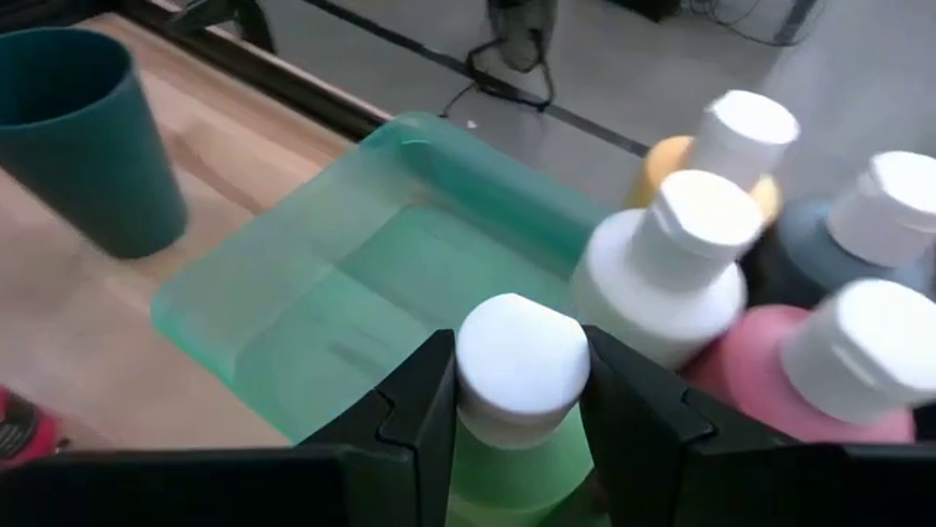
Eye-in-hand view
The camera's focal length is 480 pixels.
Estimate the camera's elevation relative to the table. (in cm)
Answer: 24.9 cm.
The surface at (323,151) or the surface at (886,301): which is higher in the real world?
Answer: The surface at (886,301).
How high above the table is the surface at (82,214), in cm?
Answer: 4.4 cm.
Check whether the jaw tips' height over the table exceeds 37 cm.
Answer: Nope.
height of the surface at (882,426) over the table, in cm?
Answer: 14.2 cm.
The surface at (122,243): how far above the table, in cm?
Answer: 1.5 cm.
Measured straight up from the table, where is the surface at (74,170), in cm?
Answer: 7.7 cm.
